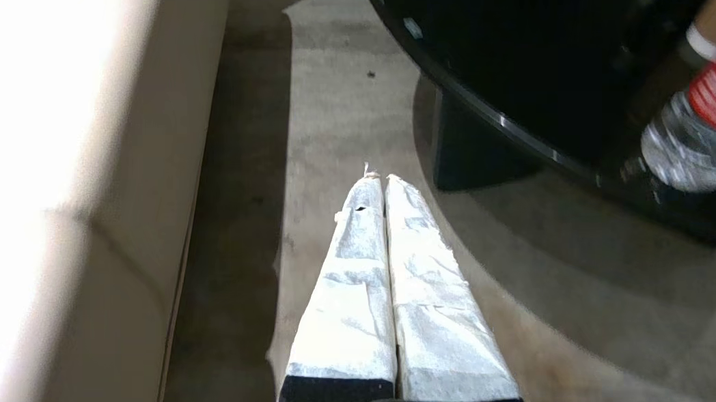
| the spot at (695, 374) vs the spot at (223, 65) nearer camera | the spot at (695, 374) |
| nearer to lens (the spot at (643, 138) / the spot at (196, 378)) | the spot at (643, 138) |
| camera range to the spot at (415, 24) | 466 mm |
